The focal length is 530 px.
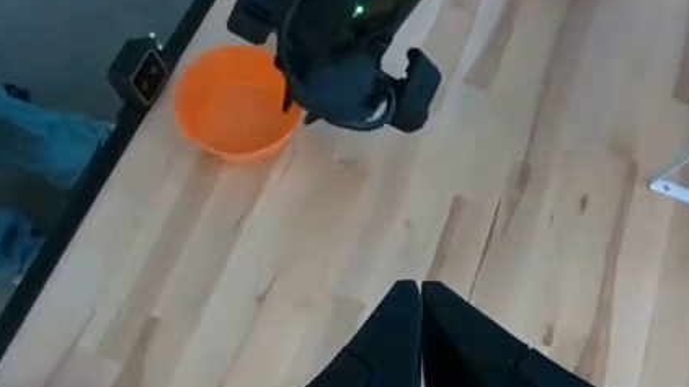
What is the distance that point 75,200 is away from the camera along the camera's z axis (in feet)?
1.685

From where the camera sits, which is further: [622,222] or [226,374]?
[622,222]

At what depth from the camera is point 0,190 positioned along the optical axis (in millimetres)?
1383

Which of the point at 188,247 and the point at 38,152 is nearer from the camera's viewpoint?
the point at 188,247

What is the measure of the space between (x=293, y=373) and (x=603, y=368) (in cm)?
28.6

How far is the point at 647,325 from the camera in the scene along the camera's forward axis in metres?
0.488

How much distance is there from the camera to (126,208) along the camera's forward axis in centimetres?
51.3

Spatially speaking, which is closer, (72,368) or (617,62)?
(72,368)

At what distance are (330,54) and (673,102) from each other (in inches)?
16.56

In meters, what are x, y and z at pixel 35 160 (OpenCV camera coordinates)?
(-0.660, -0.068, 1.184)

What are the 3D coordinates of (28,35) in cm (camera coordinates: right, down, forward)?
(-87.3, -43.7, 155.0)

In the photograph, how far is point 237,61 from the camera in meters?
0.538

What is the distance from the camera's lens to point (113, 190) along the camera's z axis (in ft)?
1.703

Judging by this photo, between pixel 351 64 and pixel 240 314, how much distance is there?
0.785 ft

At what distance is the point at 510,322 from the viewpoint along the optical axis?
19.12 inches

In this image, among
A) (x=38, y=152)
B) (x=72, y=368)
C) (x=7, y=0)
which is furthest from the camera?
(x=7, y=0)

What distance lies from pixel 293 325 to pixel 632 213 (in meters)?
0.361

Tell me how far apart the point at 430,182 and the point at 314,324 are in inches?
7.11

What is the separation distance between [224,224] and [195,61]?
156 millimetres

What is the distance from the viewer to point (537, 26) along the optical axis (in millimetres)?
608

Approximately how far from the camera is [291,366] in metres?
0.467

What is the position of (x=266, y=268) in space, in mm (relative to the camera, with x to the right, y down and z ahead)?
(-71, 70, 497)

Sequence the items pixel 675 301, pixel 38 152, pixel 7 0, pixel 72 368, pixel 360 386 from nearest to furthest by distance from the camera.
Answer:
pixel 360 386 → pixel 72 368 → pixel 675 301 → pixel 38 152 → pixel 7 0
